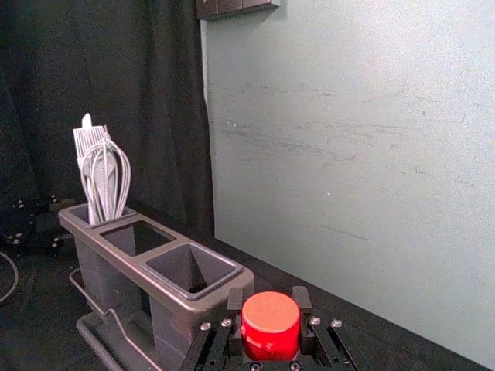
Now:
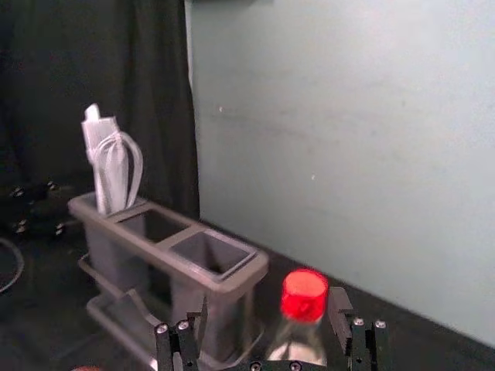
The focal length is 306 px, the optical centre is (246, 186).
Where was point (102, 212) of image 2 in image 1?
[91, 223]
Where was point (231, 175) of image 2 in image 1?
[245, 192]
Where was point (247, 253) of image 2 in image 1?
[234, 268]
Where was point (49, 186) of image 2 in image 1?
[52, 199]
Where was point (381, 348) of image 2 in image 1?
on the gripper
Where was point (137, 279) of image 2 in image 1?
[125, 297]
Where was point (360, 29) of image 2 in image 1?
[374, 39]
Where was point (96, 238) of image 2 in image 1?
[84, 251]
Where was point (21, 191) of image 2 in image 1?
[23, 203]
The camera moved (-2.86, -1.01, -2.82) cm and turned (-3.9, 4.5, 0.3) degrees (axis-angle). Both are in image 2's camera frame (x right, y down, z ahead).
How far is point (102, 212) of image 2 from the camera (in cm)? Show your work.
In image 1: (91, 223)
Lens distortion: small
Without the rotation = (91, 223) rotated by (3.9, -4.5, -0.3) degrees = (61, 204)
Parallax in x = 61 - 102 = -41 px
Pixels from centre = 61 - 246 = -185 px
Depth = (focal length * move right - pixels from centre * move ahead) / parallax = (306 * (-2.86) - (-185) * (-2.82)) / (-41) = (-875.16 - 521.7) / (-41) = -1396.86 / (-41) = 34.1 cm
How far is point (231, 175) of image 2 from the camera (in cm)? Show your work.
In image 1: (245, 192)
Lens distortion: small
Without the rotation = (245, 192) rotated by (3.9, -4.5, -0.3) degrees = (221, 171)
Parallax in x = 221 - 231 = -10 px
Pixels from centre = 221 - 246 = -25 px
Depth = (focal length * move right - pixels from centre * move ahead) / parallax = (306 * (-2.86) - (-25) * (-2.82)) / (-10) = (-875.16 - 70.5) / (-10) = -945.66 / (-10) = 94.6 cm
